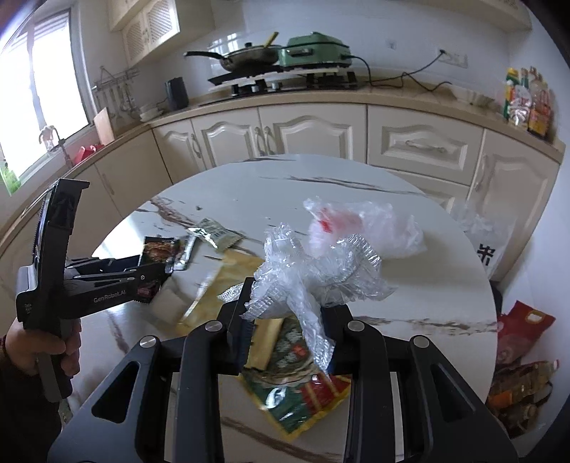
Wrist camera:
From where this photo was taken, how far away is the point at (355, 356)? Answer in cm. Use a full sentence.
The range from the camera to the point at (355, 356) is 6.5 cm.
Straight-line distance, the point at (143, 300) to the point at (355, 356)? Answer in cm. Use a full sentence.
The real-world distance between the point at (143, 300) and the point at (355, 356) is approximately 22.2 cm.
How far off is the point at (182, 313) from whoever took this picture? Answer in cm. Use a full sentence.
The point at (182, 313) sits 18.7 cm from the camera.
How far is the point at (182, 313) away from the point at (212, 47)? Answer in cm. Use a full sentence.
The 3D distance between the point at (182, 313) and the point at (212, 47) comes to 172.8 cm.
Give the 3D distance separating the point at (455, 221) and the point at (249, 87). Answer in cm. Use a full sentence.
Going straight from the point at (455, 221) to the point at (249, 87) covers 108.7 cm.
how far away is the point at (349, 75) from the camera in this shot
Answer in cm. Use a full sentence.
The distance between the lens and the point at (349, 75) is 75.7 cm.
